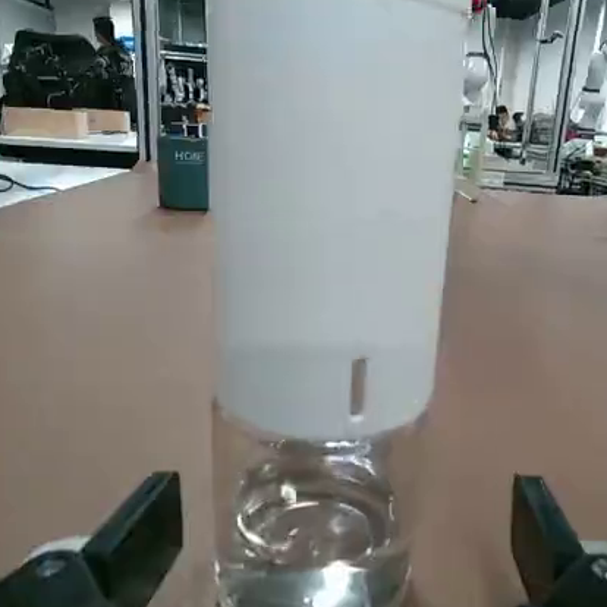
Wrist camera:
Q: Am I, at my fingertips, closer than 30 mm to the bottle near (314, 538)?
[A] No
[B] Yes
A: [B]
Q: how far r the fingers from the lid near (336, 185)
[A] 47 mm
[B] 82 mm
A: [B]
